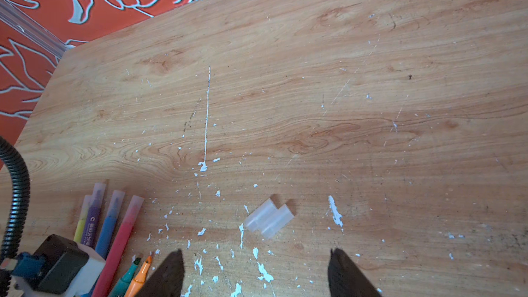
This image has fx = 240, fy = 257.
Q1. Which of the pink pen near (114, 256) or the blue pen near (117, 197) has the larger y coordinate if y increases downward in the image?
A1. The pink pen.

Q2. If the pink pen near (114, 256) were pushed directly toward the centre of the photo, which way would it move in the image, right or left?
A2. Right.

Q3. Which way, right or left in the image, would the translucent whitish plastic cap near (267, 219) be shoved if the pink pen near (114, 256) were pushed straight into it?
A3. Right.

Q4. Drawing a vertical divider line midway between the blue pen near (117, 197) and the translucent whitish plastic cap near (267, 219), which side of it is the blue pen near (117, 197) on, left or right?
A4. Left.

